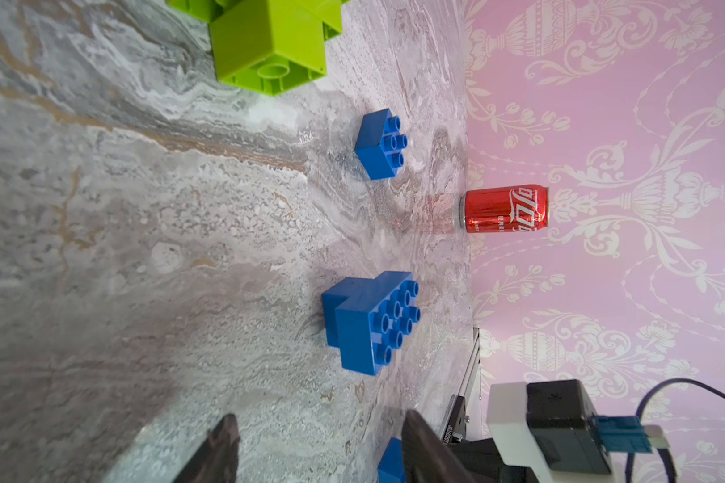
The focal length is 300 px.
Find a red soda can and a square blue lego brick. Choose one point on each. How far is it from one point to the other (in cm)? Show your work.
Red soda can: at (502, 208), depth: about 44.8 cm
Square blue lego brick: at (380, 143), depth: about 19.8 cm
Difference in the image plane: about 23.0 cm
Depth difference = 44.8 - 19.8 = 25.0 cm
Total distance = sqrt(difference in the image plane^2 + depth difference^2) = sqrt(23.0^2 + 25.0^2) = 34.0 cm
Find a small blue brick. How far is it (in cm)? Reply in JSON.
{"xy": [392, 471], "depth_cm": 24.3}
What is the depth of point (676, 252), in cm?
47.8
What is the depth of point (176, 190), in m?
0.105
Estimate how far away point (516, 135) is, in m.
0.557
